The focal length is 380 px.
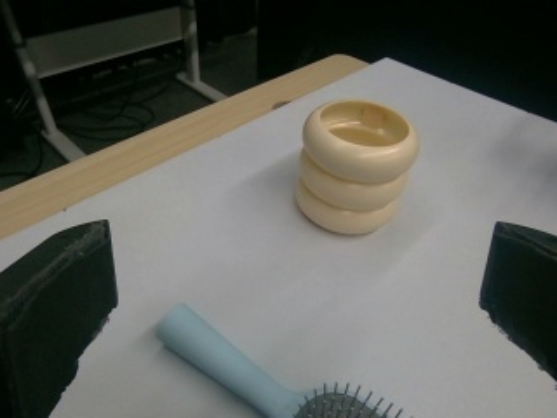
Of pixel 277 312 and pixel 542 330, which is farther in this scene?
pixel 277 312

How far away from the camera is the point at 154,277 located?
31.8 cm

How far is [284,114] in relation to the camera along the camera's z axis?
1.727ft

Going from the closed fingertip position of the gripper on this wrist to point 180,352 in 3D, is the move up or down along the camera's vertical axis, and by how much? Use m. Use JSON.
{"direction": "down", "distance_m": 0.093}

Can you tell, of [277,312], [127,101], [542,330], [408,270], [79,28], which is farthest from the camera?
[127,101]

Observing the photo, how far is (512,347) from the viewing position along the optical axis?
0.991 ft

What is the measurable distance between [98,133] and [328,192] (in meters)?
1.58

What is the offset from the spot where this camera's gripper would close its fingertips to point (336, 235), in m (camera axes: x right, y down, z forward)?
(0.051, 0.019, 0.256)

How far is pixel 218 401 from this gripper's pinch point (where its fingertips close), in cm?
19.1

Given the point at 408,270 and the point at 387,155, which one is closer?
the point at 387,155

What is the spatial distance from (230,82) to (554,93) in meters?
1.68

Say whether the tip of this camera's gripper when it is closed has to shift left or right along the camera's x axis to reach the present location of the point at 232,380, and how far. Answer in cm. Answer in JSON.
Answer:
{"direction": "left", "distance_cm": 3.6}

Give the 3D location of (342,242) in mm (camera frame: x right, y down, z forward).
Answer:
(60, 32, 364)

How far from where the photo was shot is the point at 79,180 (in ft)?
1.40

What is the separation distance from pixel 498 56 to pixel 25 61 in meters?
1.48

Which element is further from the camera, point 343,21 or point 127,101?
point 127,101

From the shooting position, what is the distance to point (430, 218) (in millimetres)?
399

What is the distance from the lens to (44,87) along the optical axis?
1.74 meters

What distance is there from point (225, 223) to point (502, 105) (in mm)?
485

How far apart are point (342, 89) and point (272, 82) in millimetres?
122

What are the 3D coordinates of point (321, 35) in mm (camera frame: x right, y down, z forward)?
(146, -599, 1311)

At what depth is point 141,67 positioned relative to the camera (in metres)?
2.10

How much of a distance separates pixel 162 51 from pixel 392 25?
1649mm

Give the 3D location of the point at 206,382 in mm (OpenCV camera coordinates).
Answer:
(-51, 121, 261)

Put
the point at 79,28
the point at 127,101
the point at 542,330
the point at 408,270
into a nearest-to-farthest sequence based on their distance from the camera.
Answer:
1. the point at 542,330
2. the point at 408,270
3. the point at 79,28
4. the point at 127,101

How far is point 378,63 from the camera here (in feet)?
2.20

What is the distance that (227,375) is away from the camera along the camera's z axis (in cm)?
25.0
